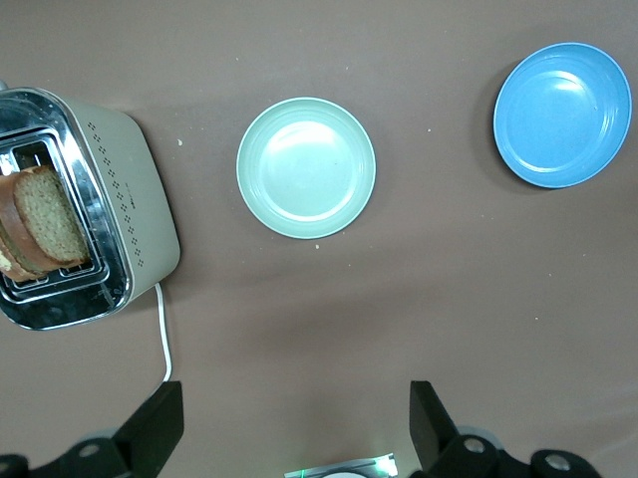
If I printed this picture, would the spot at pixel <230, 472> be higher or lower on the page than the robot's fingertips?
lower
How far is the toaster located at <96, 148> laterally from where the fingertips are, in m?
left: 0.232 meters
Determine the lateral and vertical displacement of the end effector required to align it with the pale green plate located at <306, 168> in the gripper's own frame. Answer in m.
left: 0.014 meters, up: 0.136 meters
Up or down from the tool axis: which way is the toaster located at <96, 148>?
up
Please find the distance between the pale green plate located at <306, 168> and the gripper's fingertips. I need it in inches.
~17.3 inches
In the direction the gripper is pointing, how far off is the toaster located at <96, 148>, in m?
~0.259 meters
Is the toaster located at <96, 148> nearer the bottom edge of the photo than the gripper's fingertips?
no
